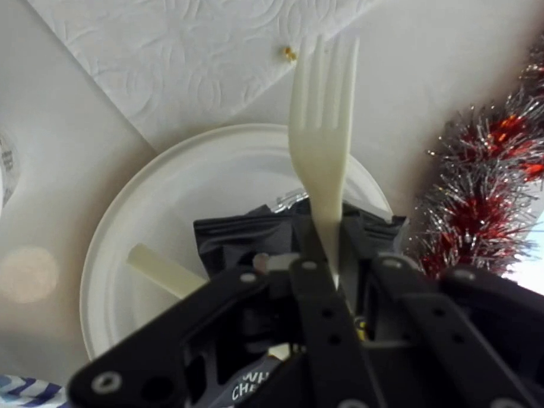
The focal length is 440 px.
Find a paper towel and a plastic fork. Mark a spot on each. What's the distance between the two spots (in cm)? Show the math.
Paper towel: at (198, 46), depth ≈ 27.2 cm
Plastic fork: at (323, 146), depth ≈ 17.6 cm
Difference across the image ≈ 9.6 cm
Depth difference = 27.2 - 17.6 = 9.6 cm
Straight-line distance = sqrt(difference across the image^2 + depth difference^2) = sqrt(9.6^2 + 9.6^2) = 13.6 cm
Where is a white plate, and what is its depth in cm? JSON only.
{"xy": [174, 205], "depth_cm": 28.0}
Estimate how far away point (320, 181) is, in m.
0.176
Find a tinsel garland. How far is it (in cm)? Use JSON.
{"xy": [483, 182], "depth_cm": 31.1}
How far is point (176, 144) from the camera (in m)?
0.276
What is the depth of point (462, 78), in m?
0.337
